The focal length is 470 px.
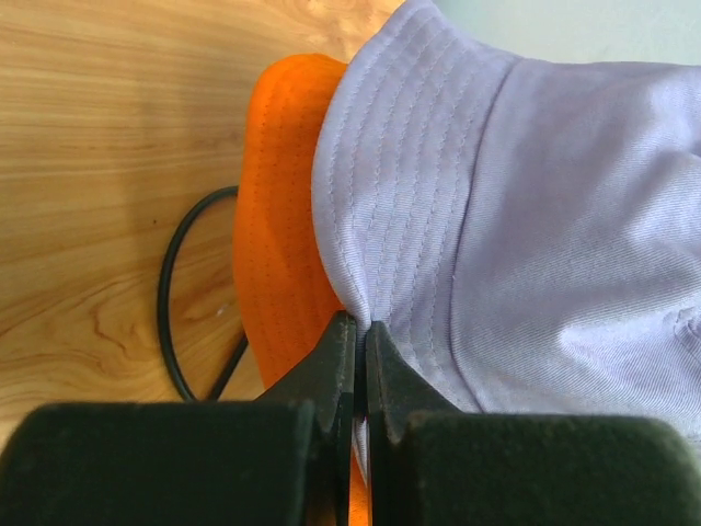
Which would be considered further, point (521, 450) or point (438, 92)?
point (438, 92)

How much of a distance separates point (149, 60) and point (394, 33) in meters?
0.131

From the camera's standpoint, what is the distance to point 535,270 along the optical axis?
0.460 feet

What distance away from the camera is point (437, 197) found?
0.153m

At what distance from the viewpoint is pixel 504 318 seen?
0.458 feet

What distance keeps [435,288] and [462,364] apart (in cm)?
2.4

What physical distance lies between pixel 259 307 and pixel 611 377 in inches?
4.37

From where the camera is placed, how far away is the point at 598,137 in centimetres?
14.8

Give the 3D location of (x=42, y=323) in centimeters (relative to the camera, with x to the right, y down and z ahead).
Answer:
(-11.3, 2.2, 17.5)

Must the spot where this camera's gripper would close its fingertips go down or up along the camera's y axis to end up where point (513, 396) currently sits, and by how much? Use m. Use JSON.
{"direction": "down", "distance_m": 0.020}

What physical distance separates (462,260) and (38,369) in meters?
0.156

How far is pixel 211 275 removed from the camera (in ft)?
0.827

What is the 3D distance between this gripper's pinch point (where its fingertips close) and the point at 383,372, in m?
0.054

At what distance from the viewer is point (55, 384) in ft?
0.582

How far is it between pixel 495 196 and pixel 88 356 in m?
0.167

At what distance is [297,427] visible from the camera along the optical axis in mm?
35

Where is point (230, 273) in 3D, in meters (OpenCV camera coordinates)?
(-0.066, 0.006, 0.264)

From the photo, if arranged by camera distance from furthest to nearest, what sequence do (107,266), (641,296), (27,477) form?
1. (107,266)
2. (641,296)
3. (27,477)

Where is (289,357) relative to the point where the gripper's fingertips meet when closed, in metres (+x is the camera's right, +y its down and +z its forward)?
(-0.023, 0.011, 0.005)

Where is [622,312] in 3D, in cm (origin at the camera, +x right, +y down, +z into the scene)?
(7.9, 1.4, 13.3)

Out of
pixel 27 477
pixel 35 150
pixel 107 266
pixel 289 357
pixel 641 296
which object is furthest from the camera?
pixel 107 266

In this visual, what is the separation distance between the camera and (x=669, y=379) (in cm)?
13.8

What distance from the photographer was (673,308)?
5.29 inches

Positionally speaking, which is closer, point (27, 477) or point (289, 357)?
point (27, 477)

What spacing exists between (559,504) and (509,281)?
118mm

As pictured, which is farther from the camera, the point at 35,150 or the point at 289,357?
the point at 35,150

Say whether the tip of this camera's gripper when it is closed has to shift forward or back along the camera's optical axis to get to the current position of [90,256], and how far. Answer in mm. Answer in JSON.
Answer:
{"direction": "forward", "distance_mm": 45}
